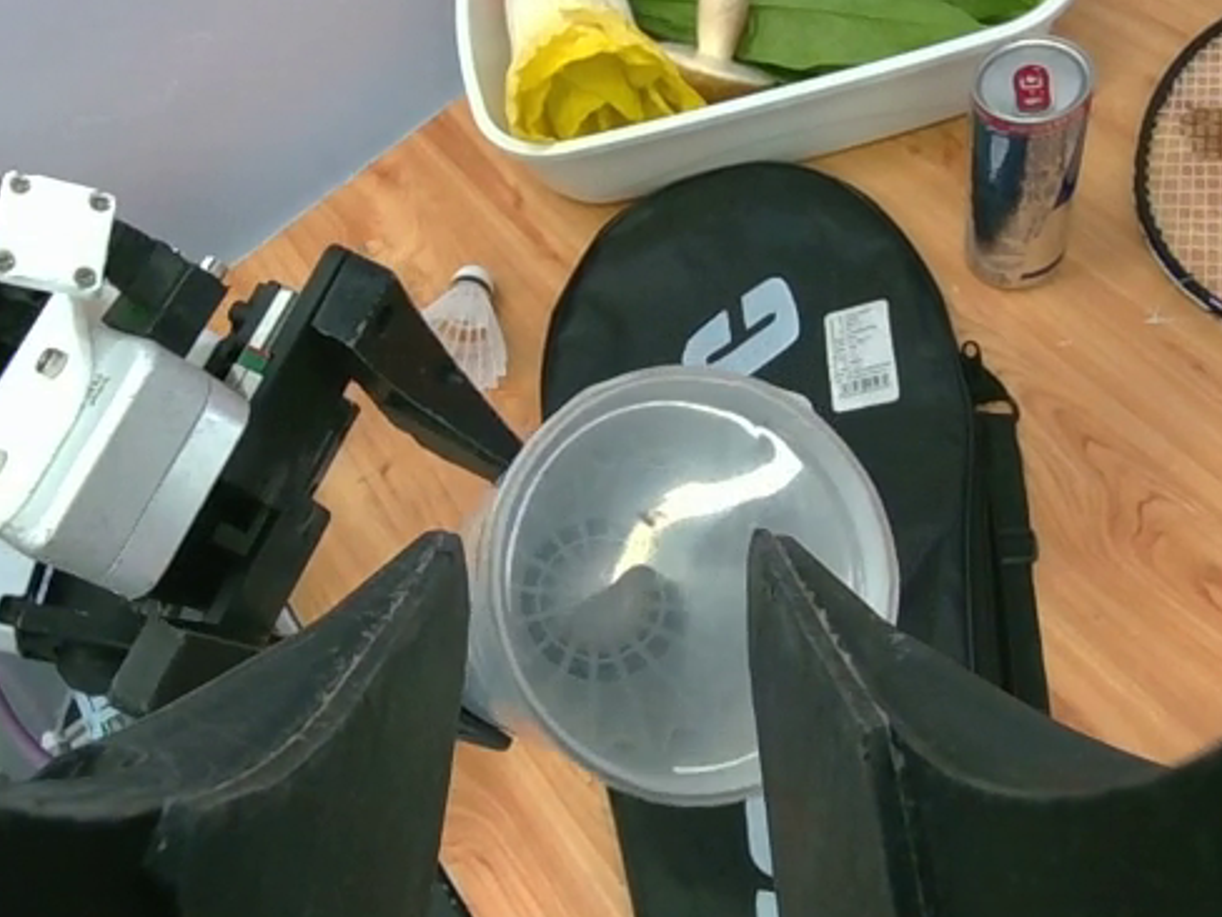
What's the actual width across the can at <1035, 78>?
4.8 cm

How much distance separates the camera from the can at <1035, 78>?
47.2 cm

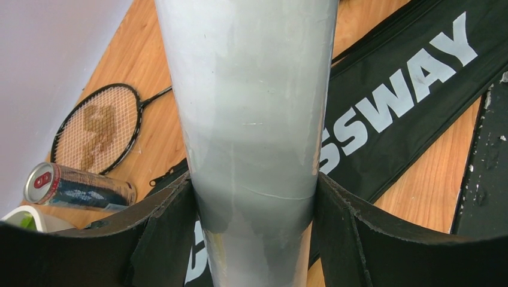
How much distance separates the camera from the can at <62, 186>?
31.7 cm

